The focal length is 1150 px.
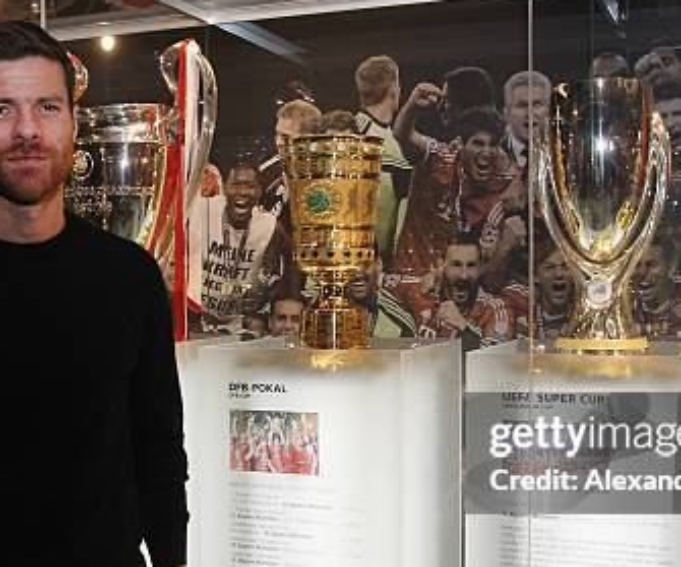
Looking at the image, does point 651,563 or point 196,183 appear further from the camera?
point 196,183

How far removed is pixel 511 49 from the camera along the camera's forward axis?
73.2 inches

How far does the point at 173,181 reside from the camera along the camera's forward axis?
2.03m

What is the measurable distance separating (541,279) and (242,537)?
656 millimetres

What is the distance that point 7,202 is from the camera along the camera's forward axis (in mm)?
1696

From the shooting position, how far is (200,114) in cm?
208

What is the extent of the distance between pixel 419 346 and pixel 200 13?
76cm

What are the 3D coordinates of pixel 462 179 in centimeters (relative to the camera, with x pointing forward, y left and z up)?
(194, -21, 18)

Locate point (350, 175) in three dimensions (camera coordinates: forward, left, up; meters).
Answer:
(1.89, -0.02, 0.18)

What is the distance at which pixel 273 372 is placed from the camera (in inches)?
74.5

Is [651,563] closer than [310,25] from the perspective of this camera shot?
Yes

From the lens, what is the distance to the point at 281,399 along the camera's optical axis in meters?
1.88

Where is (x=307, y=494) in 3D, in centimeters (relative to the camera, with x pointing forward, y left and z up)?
(187, 5, -34)

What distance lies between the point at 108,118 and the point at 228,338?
0.45m

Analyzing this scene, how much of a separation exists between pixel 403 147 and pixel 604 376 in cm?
54

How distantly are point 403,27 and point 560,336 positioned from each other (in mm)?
600

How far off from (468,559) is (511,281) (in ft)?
1.50

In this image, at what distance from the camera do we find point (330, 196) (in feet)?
6.23

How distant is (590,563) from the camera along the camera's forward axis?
177cm

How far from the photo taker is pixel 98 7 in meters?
2.09
